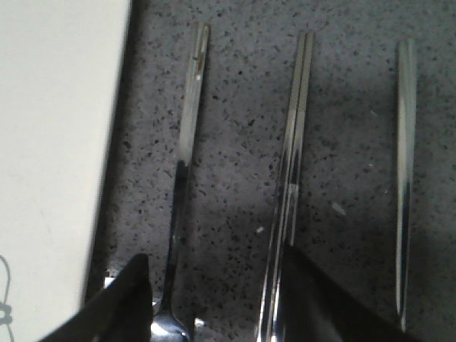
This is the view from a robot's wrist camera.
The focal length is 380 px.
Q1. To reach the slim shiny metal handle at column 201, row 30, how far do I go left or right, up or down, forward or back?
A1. To touch the slim shiny metal handle at column 201, row 30, the robot must shift its gripper 7mm left, 72mm up and 104mm forward.

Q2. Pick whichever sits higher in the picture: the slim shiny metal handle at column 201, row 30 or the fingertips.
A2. In the picture, the slim shiny metal handle at column 201, row 30 appears higher than the fingertips.

